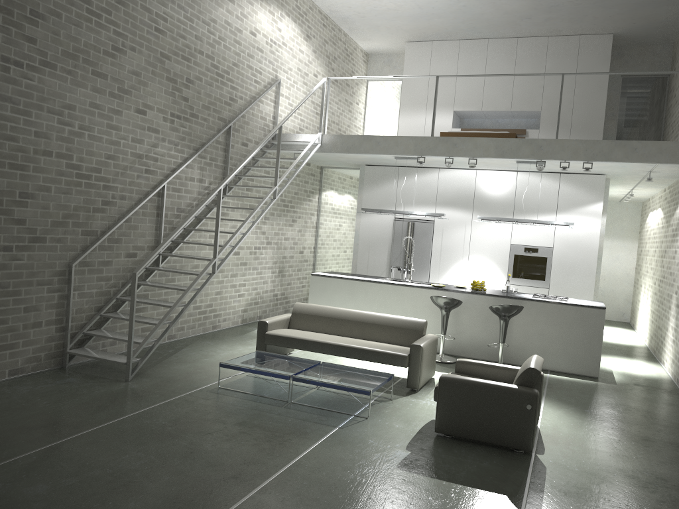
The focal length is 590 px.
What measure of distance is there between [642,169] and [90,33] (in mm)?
7686

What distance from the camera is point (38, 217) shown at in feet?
19.4

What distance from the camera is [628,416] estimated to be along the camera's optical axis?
6.28 meters

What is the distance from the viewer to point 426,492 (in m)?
4.01

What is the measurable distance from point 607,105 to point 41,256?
11163 mm

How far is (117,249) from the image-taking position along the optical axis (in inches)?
275

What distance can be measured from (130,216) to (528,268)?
655 centimetres

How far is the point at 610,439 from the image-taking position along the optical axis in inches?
216

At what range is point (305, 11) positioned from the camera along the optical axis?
10.9 meters

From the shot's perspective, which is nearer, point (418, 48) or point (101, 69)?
point (101, 69)

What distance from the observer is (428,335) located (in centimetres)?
715

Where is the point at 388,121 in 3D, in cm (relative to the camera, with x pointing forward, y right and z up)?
(1413, 117, 320)

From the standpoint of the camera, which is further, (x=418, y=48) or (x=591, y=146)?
(x=418, y=48)

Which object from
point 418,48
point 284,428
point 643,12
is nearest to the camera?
point 284,428

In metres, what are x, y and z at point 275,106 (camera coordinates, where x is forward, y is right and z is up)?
(10.21, -1.11, 2.57)

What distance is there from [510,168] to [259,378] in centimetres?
580

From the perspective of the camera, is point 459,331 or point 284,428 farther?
point 459,331

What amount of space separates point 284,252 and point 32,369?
5.58 metres

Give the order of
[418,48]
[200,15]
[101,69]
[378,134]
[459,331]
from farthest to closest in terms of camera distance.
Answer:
[378,134]
[418,48]
[459,331]
[200,15]
[101,69]

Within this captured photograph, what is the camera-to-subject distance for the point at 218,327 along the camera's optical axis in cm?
918

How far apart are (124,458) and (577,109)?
10807 millimetres

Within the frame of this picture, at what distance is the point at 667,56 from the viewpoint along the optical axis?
39.0 ft

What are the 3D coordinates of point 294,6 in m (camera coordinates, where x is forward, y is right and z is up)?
(10.49, -0.81, 4.43)
